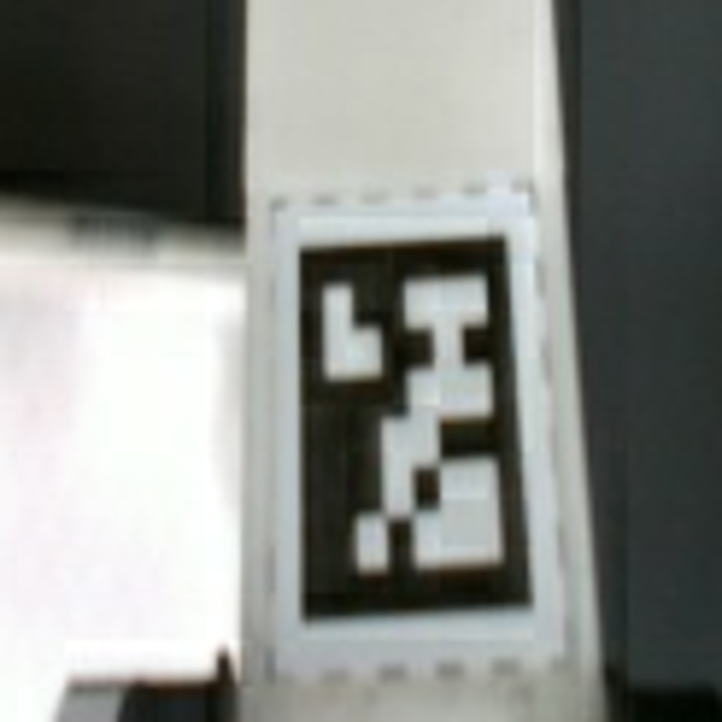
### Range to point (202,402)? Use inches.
Somewhere near 9.9 in.

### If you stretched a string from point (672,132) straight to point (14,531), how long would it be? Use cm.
Just about 19.0 cm.

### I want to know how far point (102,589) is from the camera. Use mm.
Maybe 256 mm.

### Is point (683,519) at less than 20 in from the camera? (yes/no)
yes

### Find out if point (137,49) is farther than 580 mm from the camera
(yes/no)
no

